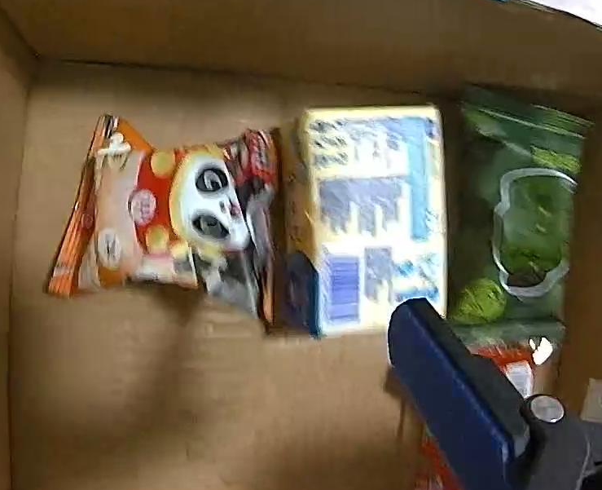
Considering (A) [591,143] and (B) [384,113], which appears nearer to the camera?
(B) [384,113]

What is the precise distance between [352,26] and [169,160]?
7.9cm

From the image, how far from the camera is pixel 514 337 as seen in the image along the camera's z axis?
23.7 cm

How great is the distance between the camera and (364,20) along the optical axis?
0.511 ft

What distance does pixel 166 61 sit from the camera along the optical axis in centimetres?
19.6

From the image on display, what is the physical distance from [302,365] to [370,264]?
0.225 ft

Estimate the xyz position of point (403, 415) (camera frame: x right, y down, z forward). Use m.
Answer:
(0.058, 0.091, 0.254)

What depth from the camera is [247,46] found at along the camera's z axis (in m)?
0.181

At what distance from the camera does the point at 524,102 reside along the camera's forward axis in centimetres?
22.6

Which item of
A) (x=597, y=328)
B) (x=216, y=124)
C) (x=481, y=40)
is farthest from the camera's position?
(x=597, y=328)

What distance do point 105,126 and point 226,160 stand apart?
0.063 metres

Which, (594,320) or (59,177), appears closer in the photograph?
(59,177)

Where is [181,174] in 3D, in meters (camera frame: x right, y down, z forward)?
(-0.040, -0.023, 0.161)

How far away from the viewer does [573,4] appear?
4.014 feet

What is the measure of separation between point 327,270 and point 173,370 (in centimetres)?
8.4

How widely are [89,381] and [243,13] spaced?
16.6 centimetres

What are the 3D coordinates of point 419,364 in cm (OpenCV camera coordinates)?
(2.6, 2.6, 10.3)

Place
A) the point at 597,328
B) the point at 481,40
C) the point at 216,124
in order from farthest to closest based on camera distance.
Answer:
the point at 597,328 → the point at 216,124 → the point at 481,40

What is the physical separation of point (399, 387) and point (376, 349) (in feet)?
0.088

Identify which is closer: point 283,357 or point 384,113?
point 384,113

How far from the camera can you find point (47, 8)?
13.7cm

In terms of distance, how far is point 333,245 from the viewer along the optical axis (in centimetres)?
19.0

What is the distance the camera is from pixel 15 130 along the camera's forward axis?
0.175 metres
